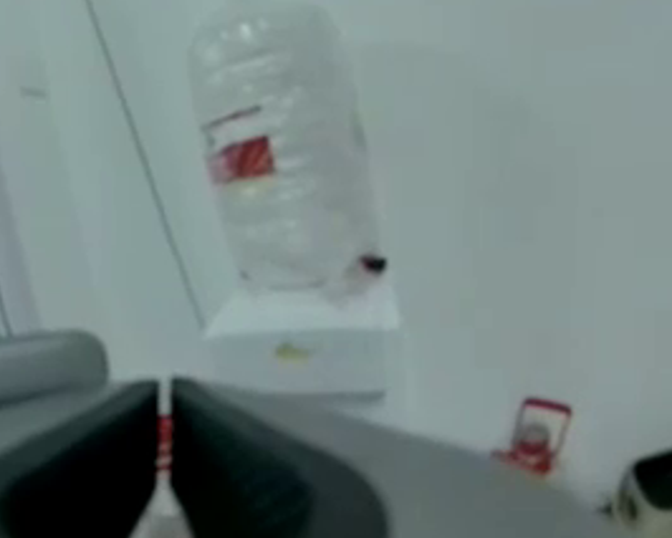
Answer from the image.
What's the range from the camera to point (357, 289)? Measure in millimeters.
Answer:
Approximately 643 mm.
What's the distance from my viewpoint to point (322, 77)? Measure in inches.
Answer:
Its depth is about 19.6 in.
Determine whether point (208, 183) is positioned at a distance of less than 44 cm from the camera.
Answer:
No
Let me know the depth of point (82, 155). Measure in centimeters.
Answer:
It's roughly 75.1 cm from the lens.
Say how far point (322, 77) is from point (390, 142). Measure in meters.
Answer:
It comes to 0.256 m.
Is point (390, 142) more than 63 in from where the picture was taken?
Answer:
No
